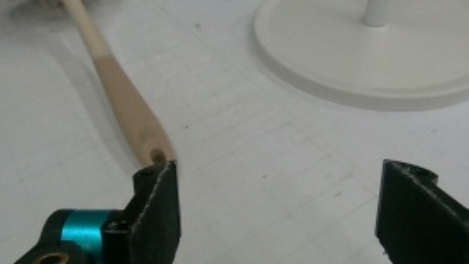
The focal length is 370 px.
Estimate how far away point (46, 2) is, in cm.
39.1
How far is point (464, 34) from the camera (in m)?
0.30
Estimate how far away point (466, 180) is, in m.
0.21
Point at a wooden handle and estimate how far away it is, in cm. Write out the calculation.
Pixel: (141, 127)
Edge pixels: (118, 117), (146, 103)
Size in the image = √((146 - 118)² + (117 - 103)²) = 31 px
Real size ≈ 2.1 cm
Distance = focal length × real size / size in the image = 370 × 2.1 / 31 = 25.1 cm
